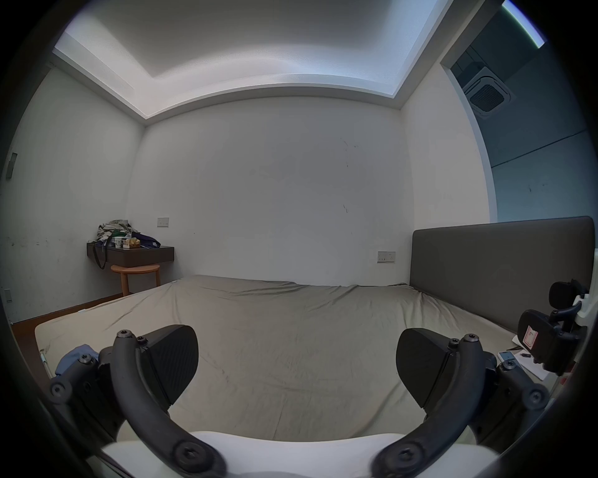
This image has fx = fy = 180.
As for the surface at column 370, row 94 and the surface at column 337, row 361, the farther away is the surface at column 370, row 94.
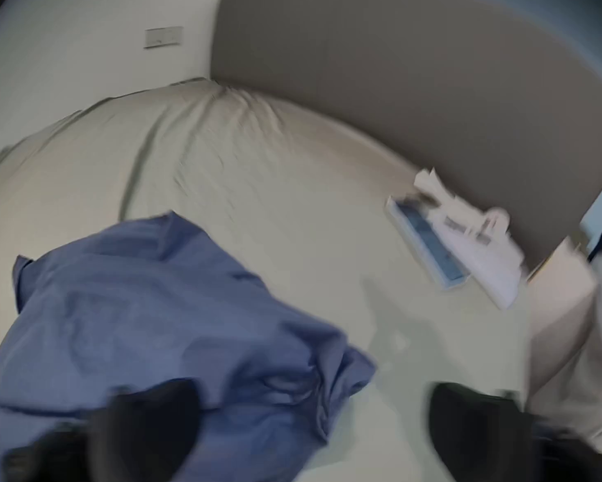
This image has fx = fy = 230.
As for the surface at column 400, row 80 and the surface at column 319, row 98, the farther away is the surface at column 319, row 98.
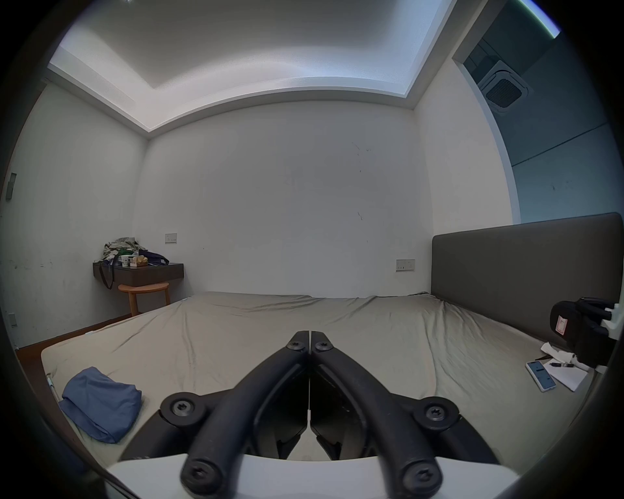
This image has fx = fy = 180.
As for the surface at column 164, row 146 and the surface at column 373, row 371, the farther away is the surface at column 164, row 146.
